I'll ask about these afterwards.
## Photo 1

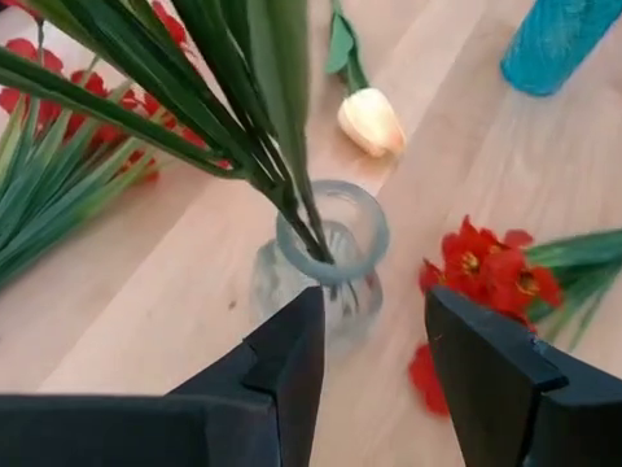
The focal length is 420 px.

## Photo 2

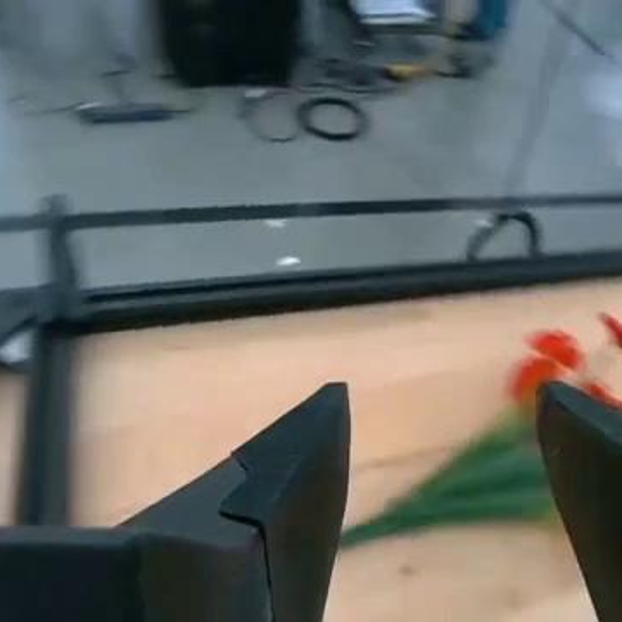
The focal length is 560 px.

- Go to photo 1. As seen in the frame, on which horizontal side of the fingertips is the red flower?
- right
